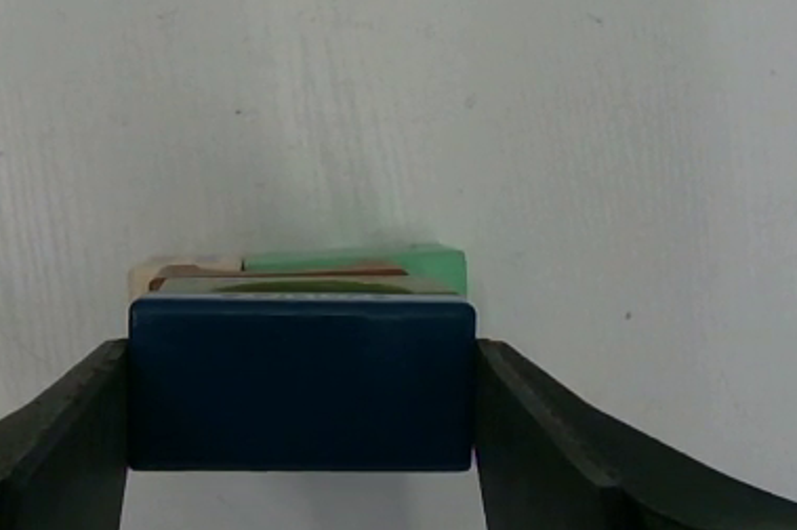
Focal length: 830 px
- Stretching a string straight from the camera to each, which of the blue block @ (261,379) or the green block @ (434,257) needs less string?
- The blue block.
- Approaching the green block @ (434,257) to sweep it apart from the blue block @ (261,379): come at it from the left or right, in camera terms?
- Left.
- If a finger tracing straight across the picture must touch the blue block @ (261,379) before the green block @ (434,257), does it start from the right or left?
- Left.
